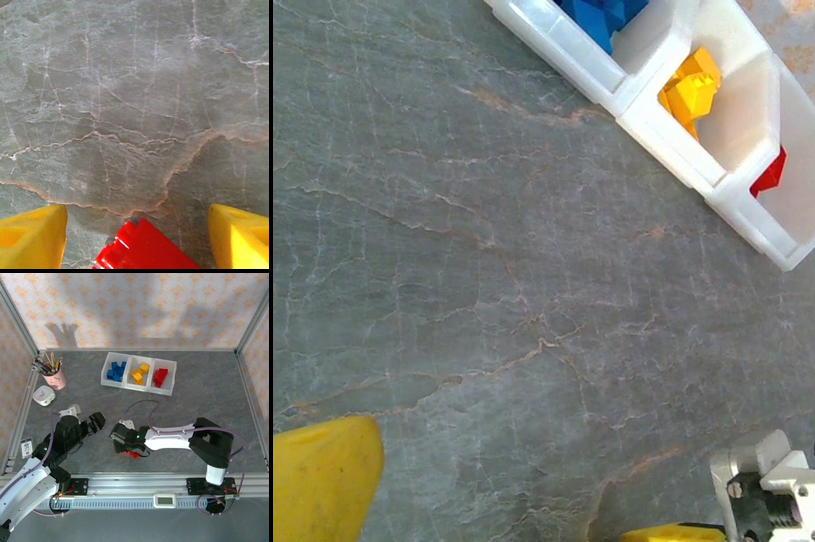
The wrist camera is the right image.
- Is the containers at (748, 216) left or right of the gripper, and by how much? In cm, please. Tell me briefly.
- Something like 13.7 cm right.
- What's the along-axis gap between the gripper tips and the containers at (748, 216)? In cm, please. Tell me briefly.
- Roughly 31.4 cm.
